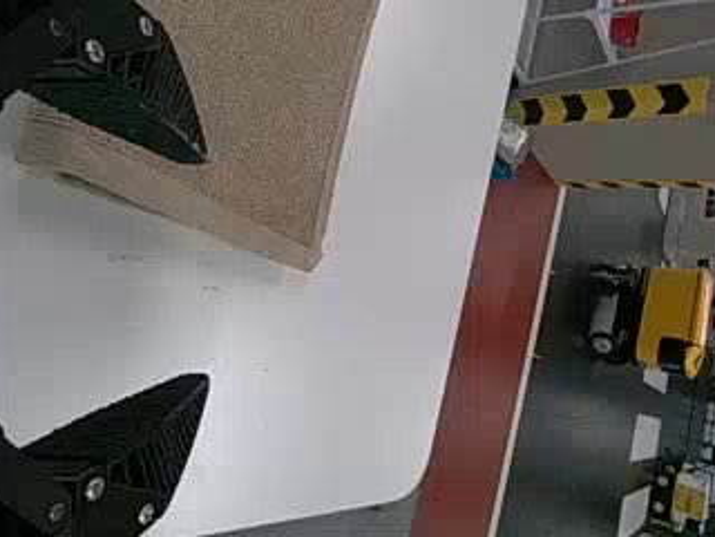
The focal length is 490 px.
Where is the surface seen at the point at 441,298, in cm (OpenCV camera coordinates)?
(7.8, 2.8, 44.4)

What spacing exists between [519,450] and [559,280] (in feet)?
3.594

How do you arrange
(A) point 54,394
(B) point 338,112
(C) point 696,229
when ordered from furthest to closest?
(C) point 696,229, (B) point 338,112, (A) point 54,394

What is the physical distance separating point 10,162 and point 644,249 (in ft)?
18.414

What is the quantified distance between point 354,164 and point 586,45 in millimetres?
2111

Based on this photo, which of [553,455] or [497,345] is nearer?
[497,345]

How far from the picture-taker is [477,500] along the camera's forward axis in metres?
2.468

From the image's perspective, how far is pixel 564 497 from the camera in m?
3.572

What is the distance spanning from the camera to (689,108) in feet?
5.678

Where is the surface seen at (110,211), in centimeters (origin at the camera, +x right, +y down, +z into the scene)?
(-11.4, -2.7, 23.3)

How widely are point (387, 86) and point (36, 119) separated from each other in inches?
9.47

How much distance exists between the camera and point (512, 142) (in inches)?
79.12

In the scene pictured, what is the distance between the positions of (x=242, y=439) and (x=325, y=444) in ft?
0.240

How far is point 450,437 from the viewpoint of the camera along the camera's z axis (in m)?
2.209

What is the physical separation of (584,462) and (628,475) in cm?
201.3

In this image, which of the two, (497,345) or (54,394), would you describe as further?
(497,345)

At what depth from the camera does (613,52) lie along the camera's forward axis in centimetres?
180.4

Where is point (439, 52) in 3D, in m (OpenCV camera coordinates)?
(0.070, -0.185, 0.411)

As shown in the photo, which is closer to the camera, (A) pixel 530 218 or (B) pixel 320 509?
(B) pixel 320 509

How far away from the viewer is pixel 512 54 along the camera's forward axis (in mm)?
501

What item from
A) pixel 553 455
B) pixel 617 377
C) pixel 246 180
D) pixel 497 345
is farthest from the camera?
pixel 617 377

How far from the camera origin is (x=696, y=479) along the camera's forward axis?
6548 mm

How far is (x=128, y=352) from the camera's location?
24.6cm
